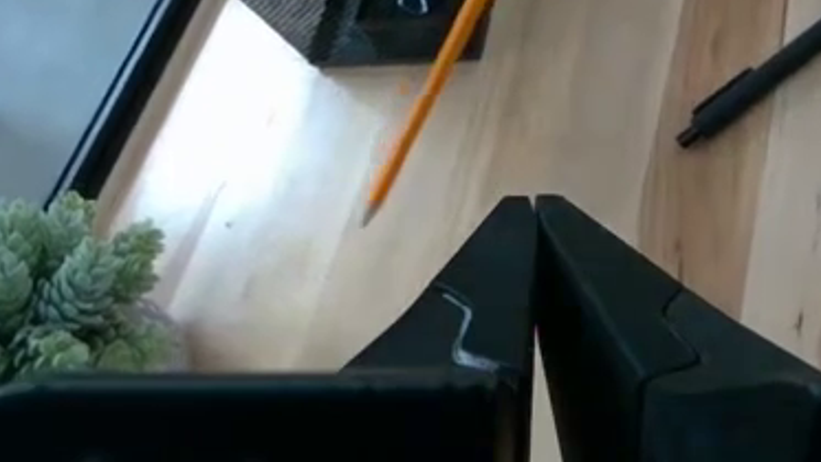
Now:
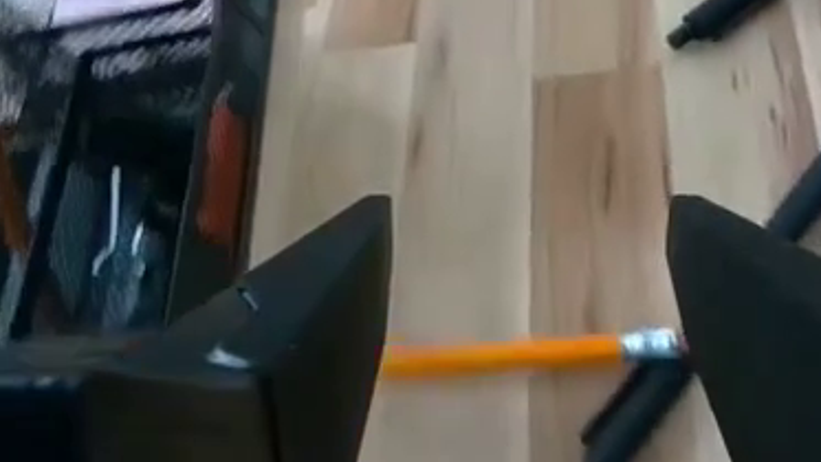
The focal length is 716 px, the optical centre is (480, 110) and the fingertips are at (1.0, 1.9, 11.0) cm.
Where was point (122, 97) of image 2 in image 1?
out of view
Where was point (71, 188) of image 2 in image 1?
out of view
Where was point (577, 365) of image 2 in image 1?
[701, 79]
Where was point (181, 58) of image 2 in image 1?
out of view
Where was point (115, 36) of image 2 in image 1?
out of view
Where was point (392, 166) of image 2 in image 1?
out of view
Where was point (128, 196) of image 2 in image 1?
out of view
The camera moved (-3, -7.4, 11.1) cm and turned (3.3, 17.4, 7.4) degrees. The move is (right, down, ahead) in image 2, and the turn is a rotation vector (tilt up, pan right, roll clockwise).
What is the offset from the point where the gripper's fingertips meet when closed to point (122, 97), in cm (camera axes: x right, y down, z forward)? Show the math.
In image 1: out of view, so can't triangulate
Depth ≈ 25.6 cm
Right of the camera = (x − centre x) × depth / focal length = (122 − 480) × 25.6 / 716 = -12.8 cm
Down from the camera = (y − centre y) × depth / focal length = (97 − 110) × 25.6 / 716 = -0.5 cm
From the fingertips = (right, down, depth) − fingertips = (-12.8, -0.5, 25.6) − (1.0, 1.9, 11.0) = (-13.8, -2.4, 14.6) cm
Between the fingers? no
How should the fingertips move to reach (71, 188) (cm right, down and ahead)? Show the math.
In image 1: out of view, so can't triangulate
Depth ≈ 23.7 cm
Right of the camera ≈ -13.7 cm
Down from the camera ≈ 2.6 cm
From the fingertips = (right, down, depth) − fingertips = (-13.7, 2.6, 23.7) − (1.0, 1.9, 11.0) = (-14.7, 0.7, 12.7) cm
Between the fingers? no
